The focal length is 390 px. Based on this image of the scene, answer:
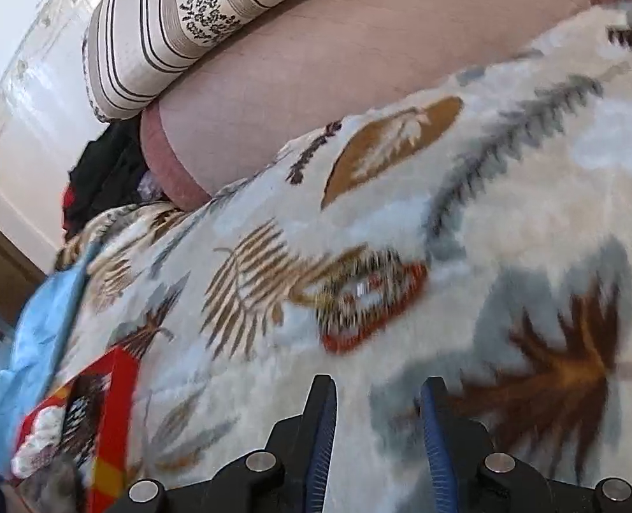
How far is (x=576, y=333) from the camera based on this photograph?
14.4cm

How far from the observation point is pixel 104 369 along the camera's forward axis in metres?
0.354

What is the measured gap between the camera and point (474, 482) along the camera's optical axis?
0.217ft

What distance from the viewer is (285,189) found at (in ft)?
1.358

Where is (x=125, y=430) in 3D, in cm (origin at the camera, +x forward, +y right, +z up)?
(29.2, -17.3, -14.7)

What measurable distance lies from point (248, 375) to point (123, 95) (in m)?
0.482

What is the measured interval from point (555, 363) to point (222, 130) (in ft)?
1.723

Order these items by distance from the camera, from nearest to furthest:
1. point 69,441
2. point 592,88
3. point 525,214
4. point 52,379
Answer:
1. point 525,214
2. point 592,88
3. point 69,441
4. point 52,379

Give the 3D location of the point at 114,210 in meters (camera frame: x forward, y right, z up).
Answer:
(0.685, -0.391, 0.094)

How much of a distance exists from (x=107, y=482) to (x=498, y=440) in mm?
281

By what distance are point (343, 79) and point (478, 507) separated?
1.624 ft

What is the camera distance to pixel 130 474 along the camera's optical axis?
25.8 cm

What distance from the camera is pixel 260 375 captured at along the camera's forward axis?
0.806 ft

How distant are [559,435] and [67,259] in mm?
931

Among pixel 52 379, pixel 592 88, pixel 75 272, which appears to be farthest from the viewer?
pixel 75 272

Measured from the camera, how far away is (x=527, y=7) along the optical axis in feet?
1.175

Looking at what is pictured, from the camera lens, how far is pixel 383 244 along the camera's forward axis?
259 mm

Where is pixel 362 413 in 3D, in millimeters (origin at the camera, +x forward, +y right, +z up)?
(186, 22, -79)

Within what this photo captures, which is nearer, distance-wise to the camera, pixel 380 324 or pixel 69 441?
pixel 380 324

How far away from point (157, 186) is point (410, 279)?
1.984 ft

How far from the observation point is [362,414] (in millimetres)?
185

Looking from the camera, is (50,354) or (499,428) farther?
(50,354)

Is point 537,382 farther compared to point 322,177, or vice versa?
point 322,177
